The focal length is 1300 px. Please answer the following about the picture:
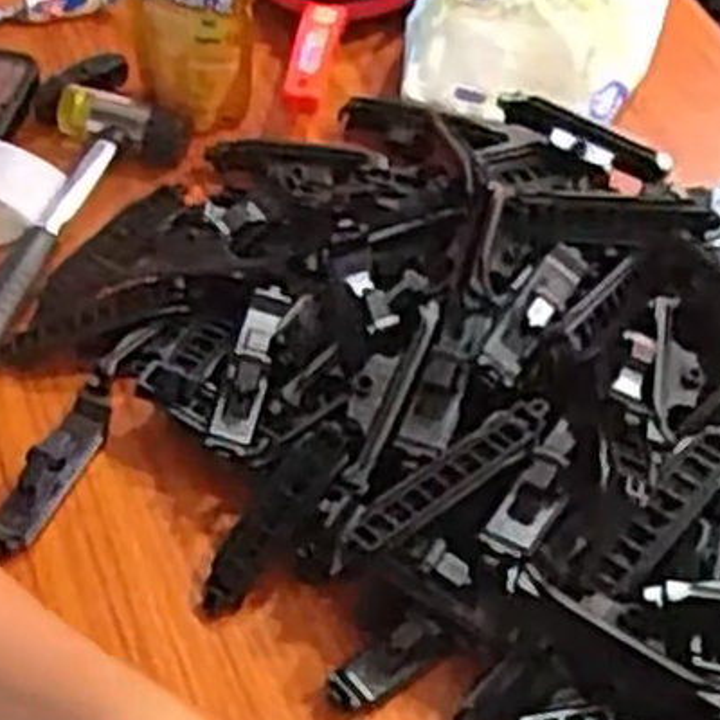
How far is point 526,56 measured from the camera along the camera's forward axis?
0.619 metres

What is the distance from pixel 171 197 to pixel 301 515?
0.576 ft

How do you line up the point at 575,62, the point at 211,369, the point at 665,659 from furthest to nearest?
the point at 575,62
the point at 211,369
the point at 665,659

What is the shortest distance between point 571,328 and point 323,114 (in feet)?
0.642

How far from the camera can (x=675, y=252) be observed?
52.9 cm

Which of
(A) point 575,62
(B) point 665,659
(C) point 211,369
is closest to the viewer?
(B) point 665,659

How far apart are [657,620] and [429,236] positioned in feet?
0.610

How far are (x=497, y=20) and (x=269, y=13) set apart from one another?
125 mm

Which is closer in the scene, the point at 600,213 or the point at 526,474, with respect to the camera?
the point at 526,474

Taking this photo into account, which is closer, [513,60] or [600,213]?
[600,213]

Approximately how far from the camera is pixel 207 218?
55.1cm

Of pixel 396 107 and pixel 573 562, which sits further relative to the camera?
pixel 396 107

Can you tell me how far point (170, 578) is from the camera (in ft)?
1.549

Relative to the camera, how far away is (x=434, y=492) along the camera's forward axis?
451 mm

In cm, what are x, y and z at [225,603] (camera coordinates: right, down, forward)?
(-4.8, 8.8, 46.2)

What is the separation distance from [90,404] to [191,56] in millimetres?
181

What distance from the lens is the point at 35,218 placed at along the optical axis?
0.567m

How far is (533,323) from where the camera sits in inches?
19.16

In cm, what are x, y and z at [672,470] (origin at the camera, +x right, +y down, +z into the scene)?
(10.8, 3.9, 47.0)

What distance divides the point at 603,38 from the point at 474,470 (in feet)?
0.813

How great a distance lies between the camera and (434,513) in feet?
1.460

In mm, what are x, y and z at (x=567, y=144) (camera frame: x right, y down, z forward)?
(90, -94, 599)

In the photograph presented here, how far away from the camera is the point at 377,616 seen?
470 millimetres
